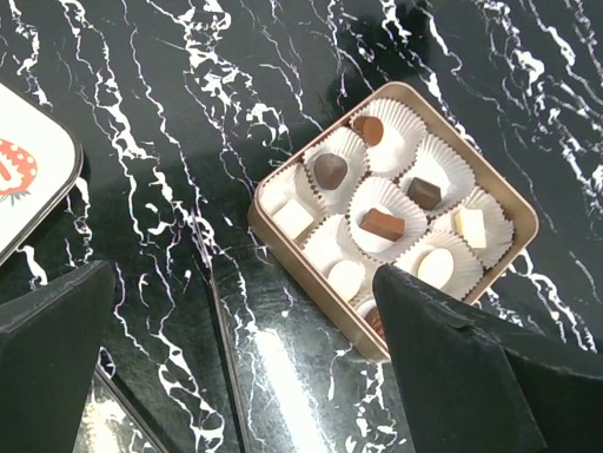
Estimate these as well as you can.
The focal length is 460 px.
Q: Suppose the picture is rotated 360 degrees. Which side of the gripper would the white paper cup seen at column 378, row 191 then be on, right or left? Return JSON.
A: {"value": "right"}
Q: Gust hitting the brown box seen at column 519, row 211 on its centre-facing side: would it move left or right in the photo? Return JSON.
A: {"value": "right"}
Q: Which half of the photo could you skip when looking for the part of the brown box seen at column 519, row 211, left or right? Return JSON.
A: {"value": "left"}
